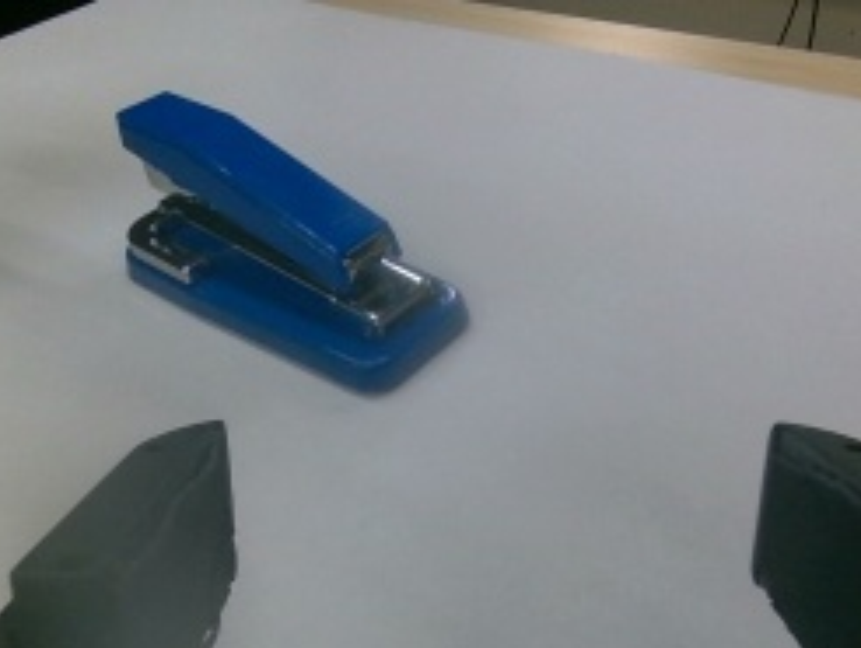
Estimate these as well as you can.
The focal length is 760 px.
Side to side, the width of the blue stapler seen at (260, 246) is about 55 millimetres.
